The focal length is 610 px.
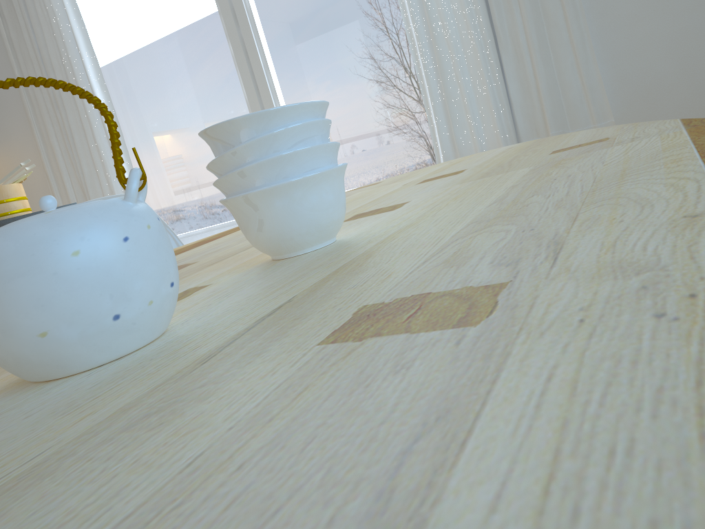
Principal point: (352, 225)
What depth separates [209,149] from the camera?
11.8 feet

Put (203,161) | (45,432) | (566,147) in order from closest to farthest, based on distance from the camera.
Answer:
(45,432), (566,147), (203,161)

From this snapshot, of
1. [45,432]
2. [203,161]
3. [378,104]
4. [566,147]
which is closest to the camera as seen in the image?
[45,432]

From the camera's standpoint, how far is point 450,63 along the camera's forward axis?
2695 mm

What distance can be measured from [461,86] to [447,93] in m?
0.07

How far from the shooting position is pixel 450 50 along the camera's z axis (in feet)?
8.77

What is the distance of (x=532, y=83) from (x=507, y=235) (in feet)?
7.52

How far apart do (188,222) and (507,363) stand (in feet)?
12.3

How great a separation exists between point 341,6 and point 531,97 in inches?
43.1

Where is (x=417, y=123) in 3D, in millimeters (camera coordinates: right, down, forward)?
(323, -507, 3021)

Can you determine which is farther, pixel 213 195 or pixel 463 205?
pixel 213 195

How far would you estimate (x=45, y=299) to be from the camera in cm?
38

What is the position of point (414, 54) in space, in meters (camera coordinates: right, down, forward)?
(0.29, -0.80, 2.82)

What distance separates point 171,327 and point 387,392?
0.96 ft

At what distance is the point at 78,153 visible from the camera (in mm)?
3783

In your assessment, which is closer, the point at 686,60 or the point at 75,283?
the point at 75,283

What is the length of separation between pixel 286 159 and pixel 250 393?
0.38m

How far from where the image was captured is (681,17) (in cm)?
237

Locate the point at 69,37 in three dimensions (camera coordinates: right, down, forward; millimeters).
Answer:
(-1709, -1139, 3685)

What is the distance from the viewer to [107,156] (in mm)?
3740

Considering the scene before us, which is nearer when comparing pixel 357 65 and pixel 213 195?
pixel 357 65

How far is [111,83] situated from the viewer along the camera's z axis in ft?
12.5

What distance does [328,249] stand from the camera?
2.13ft
